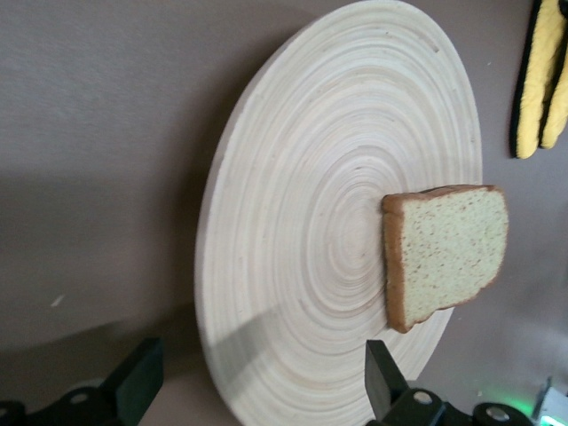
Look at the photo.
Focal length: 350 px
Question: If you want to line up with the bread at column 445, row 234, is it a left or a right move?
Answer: Right

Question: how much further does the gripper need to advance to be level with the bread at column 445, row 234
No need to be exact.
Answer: 13 centimeters

